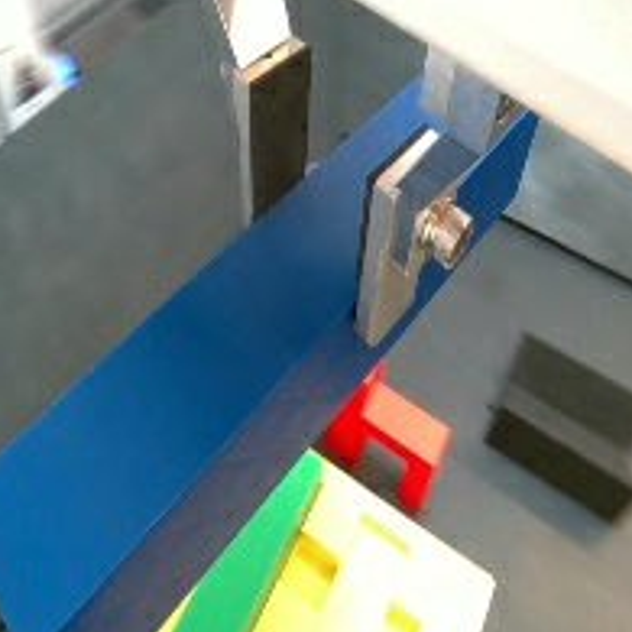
What depth would a depth sensor at the camera report for the spot at (419,345) (m)?
=> 0.525
What is the depth value of the spot at (426,150) (m)?
=> 0.132
How far is the spot at (341,371) from where the picture was taken (m)?
=> 0.169
Looking at this photo, is the spot at (474,105) farther from the camera than the spot at (448,364)? (Y/N)
=> N
How much distance separates the camera from the spot at (348,34) (m)?
=> 0.683
What's the range from the camera to the spot at (364,328) (m)?
=> 0.154
